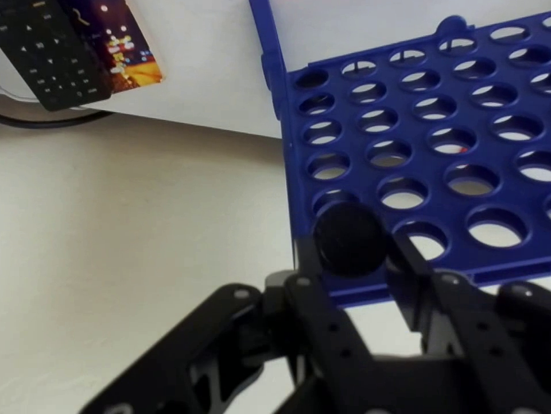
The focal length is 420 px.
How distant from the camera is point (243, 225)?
1.285ft

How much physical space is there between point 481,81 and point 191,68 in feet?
0.757

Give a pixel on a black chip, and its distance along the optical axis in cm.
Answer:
(350, 238), 16.9 cm

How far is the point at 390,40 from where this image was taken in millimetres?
358

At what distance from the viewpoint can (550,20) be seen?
294mm

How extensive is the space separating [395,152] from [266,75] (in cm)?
12.9

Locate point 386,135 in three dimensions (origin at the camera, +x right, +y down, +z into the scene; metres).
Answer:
(0.066, -0.042, 0.249)

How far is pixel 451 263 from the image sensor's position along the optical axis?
0.605 ft

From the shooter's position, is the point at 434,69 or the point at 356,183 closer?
the point at 356,183

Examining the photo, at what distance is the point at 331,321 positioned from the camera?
0.100 metres

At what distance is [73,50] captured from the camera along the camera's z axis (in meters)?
0.297

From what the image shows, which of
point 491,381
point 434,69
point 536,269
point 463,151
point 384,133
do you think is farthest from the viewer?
point 434,69

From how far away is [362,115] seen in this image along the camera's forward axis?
0.887 feet

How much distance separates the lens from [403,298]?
0.485 ft

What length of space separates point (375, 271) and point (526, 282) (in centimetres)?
5.7

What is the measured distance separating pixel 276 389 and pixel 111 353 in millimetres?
119

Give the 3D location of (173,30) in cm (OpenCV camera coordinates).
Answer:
(-8.3, -14.3, 34.3)
